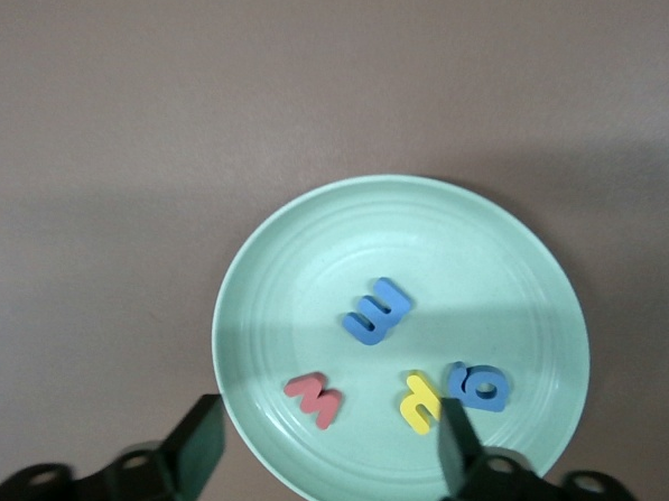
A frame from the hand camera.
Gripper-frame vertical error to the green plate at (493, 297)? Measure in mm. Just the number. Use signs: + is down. -36
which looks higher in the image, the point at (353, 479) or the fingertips the fingertips
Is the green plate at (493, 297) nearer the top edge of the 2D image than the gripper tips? yes
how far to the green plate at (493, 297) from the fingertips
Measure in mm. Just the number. 116
